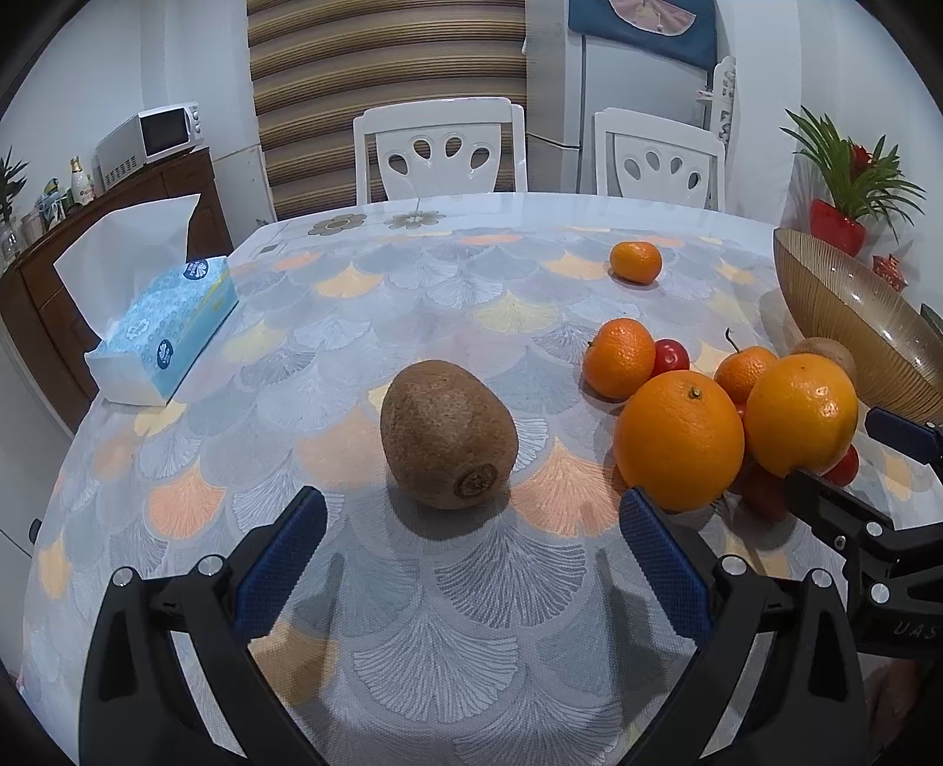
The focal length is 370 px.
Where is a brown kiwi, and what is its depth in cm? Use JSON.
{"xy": [449, 435], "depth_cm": 11.5}
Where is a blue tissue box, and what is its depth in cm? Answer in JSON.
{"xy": [168, 330], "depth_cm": 18.7}
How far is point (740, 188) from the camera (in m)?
0.646
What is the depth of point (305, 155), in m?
1.352
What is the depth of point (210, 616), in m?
0.046
